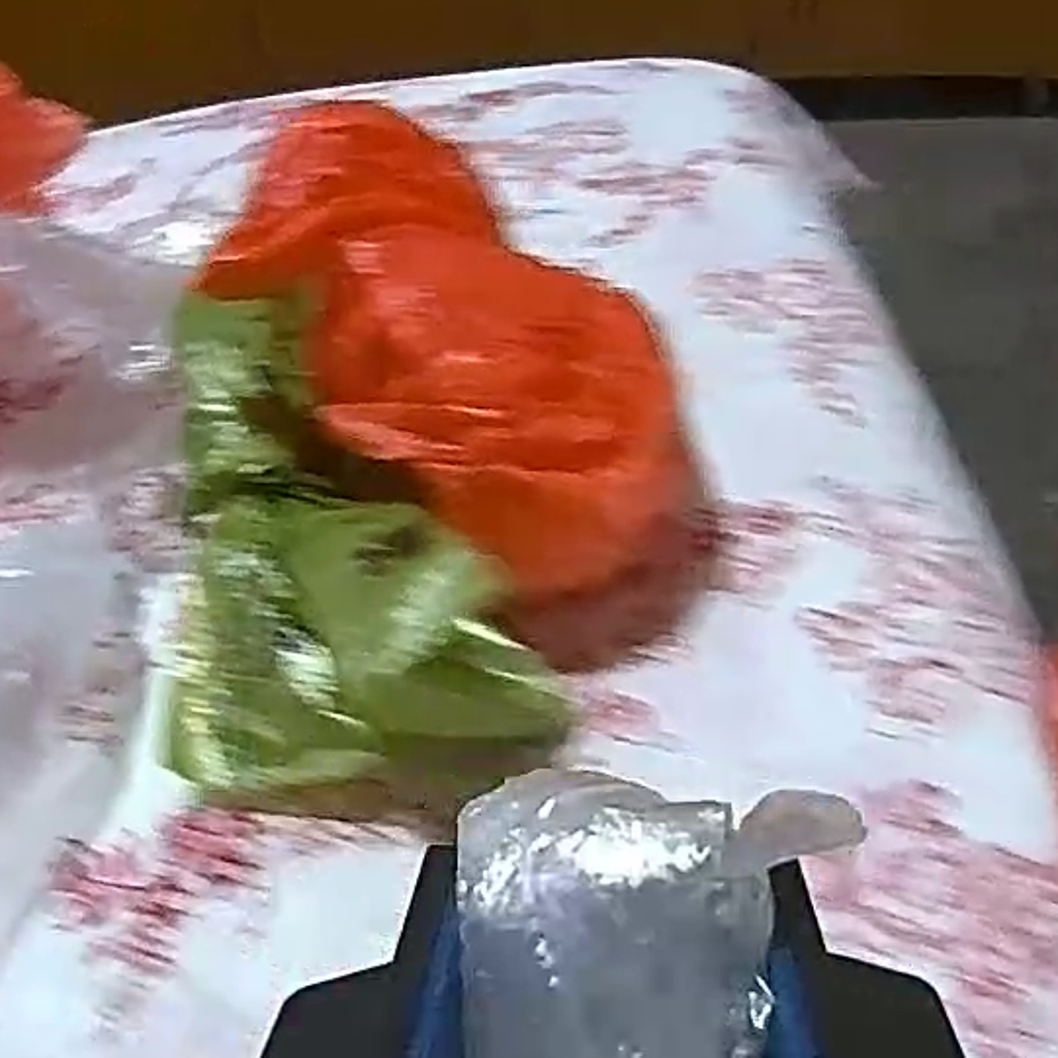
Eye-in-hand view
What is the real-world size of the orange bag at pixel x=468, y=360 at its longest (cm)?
7.8 cm.

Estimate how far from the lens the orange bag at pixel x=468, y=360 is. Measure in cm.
20.0 cm.

